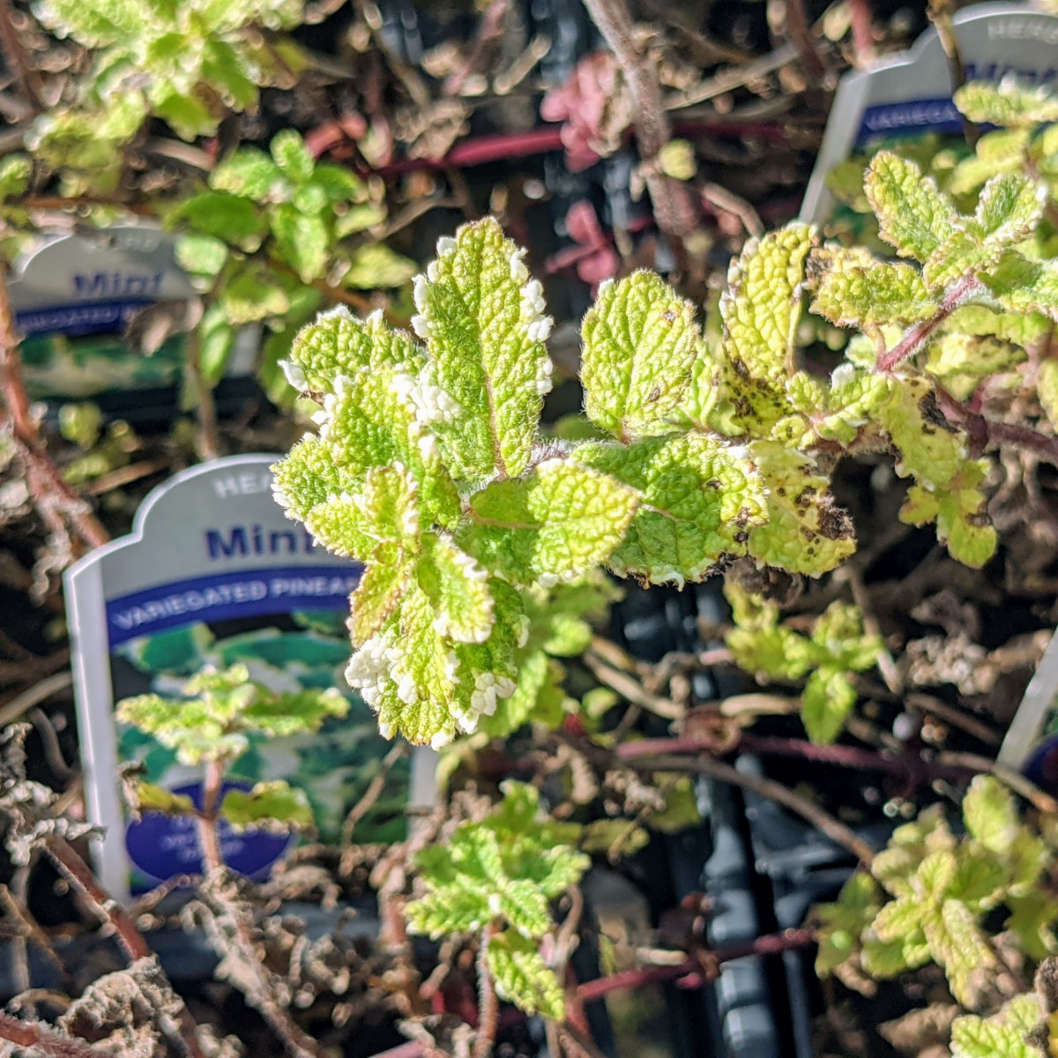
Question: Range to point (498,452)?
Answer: Approx. 0.206m

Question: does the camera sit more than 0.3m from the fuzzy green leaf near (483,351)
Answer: No

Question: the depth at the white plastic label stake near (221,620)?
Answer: Approx. 0.273m

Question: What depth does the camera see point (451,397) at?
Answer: Approx. 0.202m

